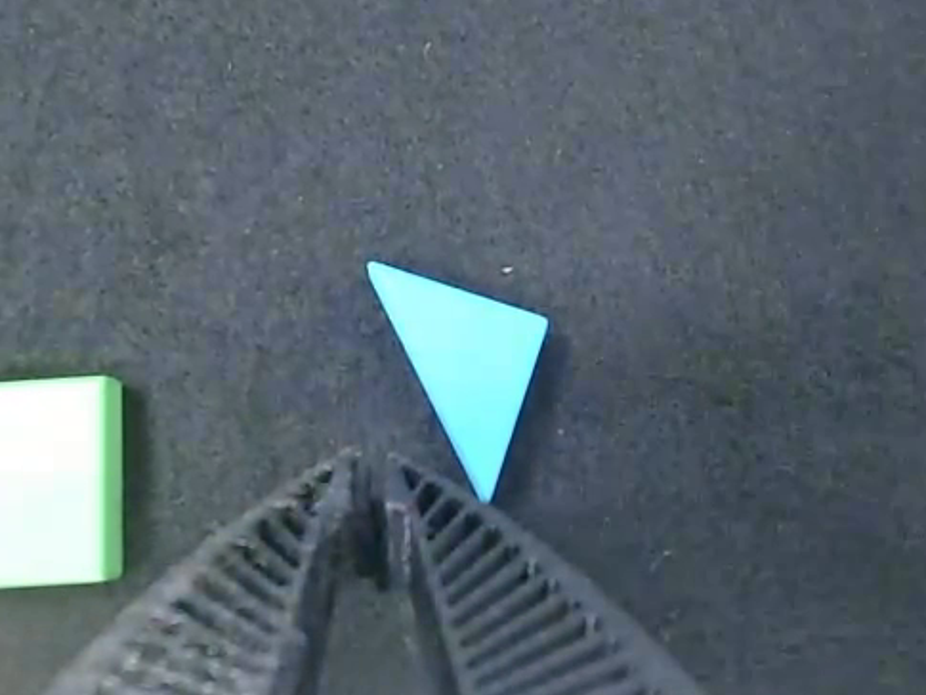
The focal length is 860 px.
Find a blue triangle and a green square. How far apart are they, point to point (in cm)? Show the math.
Blue triangle: at (459, 371), depth ≈ 15.2 cm
Green square: at (10, 484), depth ≈ 15.1 cm
Difference in the image plane ≈ 8.0 cm
Depth difference = 15.2 - 15.1 = 0.1 cm
Straight-line distance = √(difference in the image plane² + depth difference²) = √(8.0² + 0.1²) = 8.0 cm
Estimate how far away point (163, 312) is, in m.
0.163
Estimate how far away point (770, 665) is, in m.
0.152
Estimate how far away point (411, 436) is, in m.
0.159
